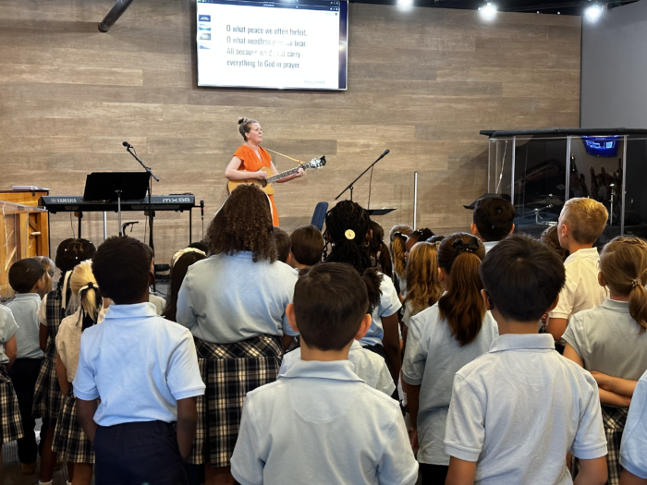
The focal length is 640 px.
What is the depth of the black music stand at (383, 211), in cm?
711.3
